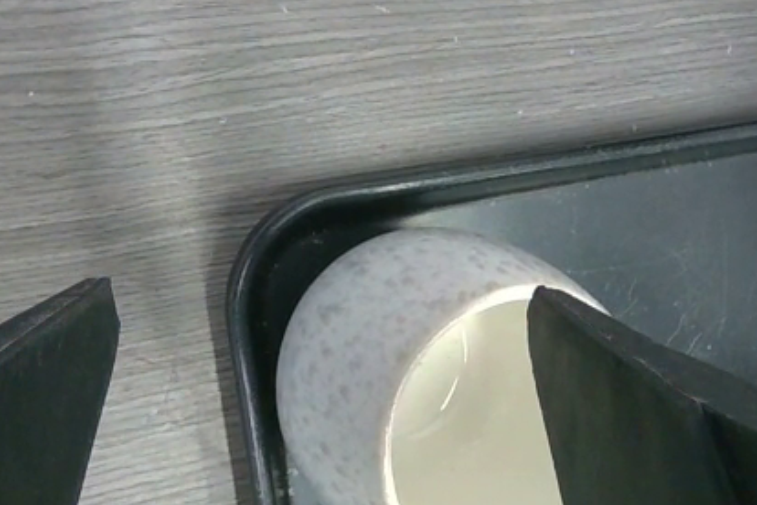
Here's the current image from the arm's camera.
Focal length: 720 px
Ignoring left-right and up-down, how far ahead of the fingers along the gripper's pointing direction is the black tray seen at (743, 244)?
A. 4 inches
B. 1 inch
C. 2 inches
A.
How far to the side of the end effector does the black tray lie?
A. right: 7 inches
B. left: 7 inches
A.
